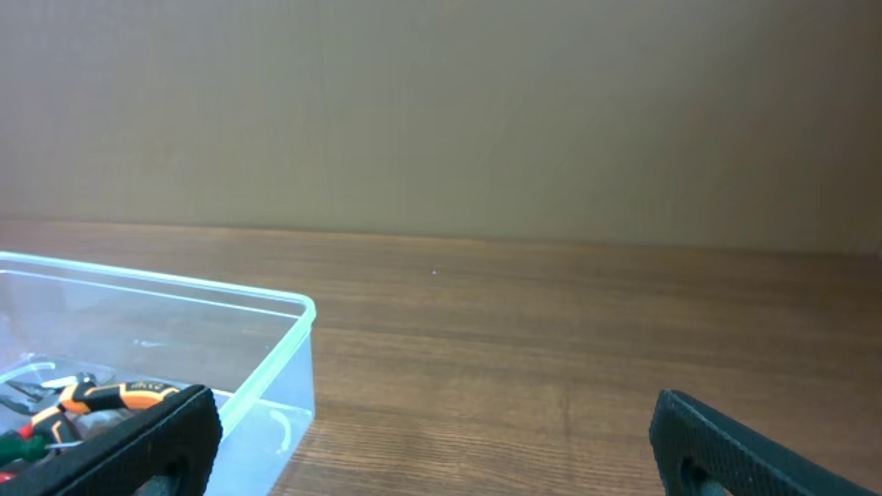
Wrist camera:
<question>What's the approach-axis offset to the green-handled screwdriver at column 22, row 448 from the fingertips? No need to be exact. Tell me briefly.</question>
<answer>14 cm along the approach axis.</answer>
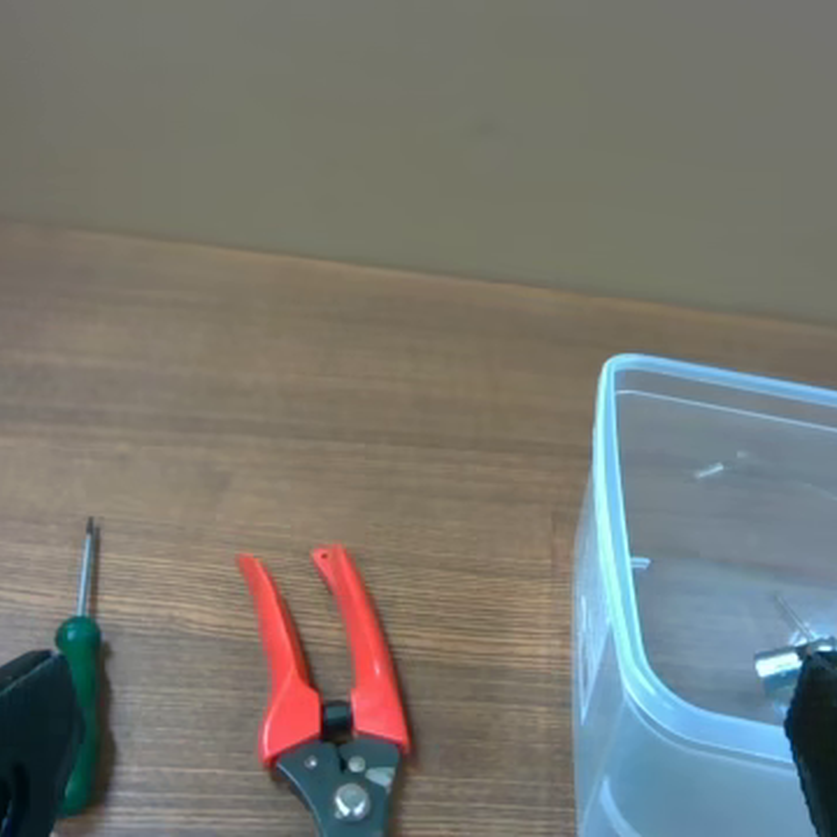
<question>What's the approach-axis offset to the green-handled screwdriver at column 80, row 638 from the fingertips? No need to be exact. Tell me briefly.</question>
<answer>14 cm along the approach axis.</answer>
